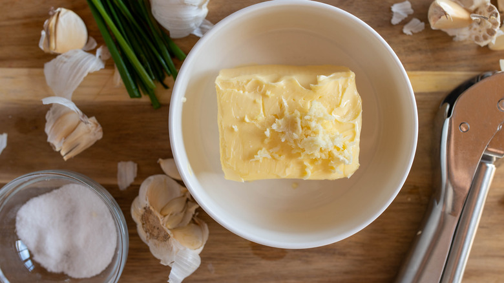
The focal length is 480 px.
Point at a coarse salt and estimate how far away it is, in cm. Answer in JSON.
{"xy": [68, 231], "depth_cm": 30.5}
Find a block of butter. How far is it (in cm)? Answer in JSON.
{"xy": [289, 122], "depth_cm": 26.0}
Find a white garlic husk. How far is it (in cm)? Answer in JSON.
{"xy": [72, 70], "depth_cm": 29.4}
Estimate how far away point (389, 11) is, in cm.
29.5
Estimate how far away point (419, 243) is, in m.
0.30
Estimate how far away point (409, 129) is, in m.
0.27
